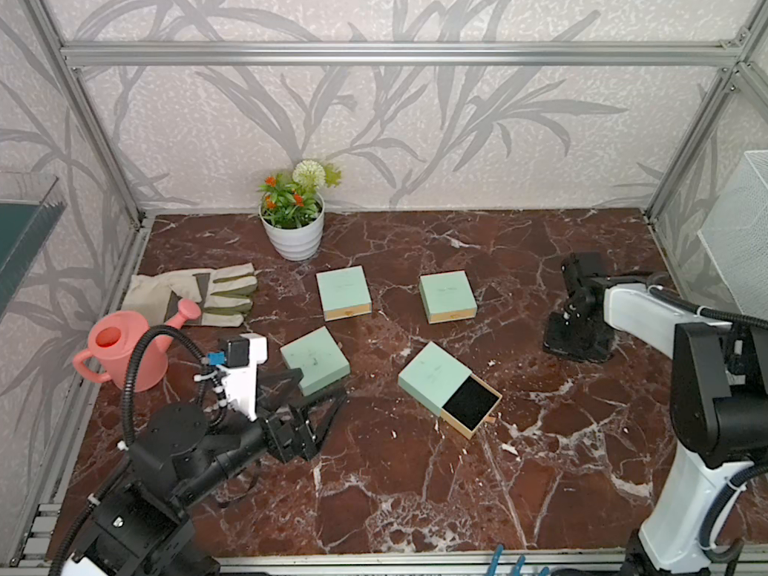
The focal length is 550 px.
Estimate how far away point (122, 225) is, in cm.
124.0
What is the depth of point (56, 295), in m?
0.988
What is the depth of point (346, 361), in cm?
96.3
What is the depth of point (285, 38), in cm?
96.3
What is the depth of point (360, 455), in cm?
88.8
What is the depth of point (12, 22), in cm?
86.5
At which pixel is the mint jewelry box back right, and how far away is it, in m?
(448, 297), 1.055 m
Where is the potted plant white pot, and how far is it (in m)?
(303, 242), 1.095 m
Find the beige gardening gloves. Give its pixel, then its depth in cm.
(223, 295), 107.9 cm
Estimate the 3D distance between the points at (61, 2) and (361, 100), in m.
0.530
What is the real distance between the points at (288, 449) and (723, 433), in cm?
43.4
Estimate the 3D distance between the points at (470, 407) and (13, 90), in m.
0.902
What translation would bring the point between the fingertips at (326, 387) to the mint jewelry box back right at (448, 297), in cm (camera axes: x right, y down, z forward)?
20.5, -8.8, 37.2
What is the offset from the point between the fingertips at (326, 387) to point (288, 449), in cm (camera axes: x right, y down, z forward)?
-3.5, 4.9, -8.2
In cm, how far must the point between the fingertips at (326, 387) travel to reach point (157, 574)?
25.9
